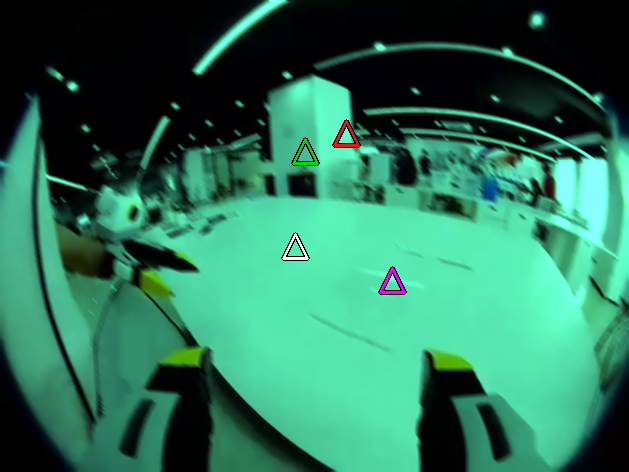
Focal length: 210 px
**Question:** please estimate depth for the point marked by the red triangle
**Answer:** 3.17 m.

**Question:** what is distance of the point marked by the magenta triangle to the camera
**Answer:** 0.47 m.

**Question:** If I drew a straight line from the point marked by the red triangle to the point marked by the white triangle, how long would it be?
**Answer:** 3.28 m.

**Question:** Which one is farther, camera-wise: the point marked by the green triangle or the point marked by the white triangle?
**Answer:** The point marked by the green triangle.

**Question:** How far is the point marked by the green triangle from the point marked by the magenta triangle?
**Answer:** 3.00 m.

